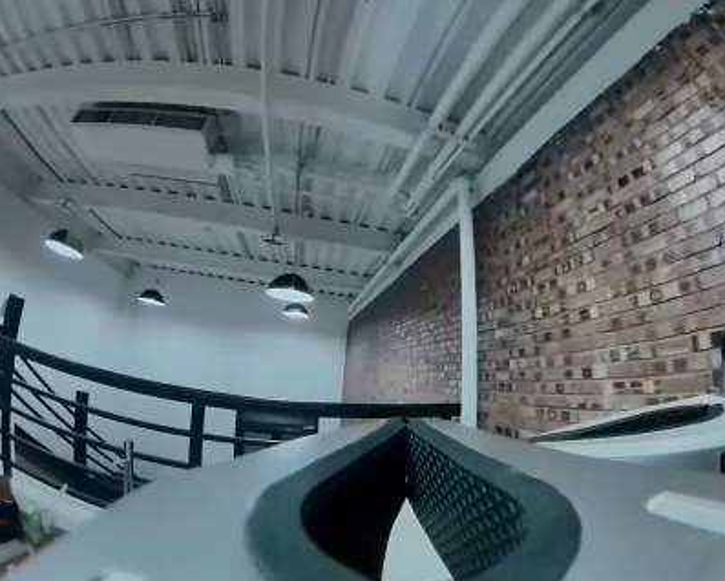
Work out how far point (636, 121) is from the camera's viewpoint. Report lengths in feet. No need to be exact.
2
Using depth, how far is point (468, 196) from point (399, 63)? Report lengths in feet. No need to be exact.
3
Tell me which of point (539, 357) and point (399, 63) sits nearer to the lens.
point (539, 357)
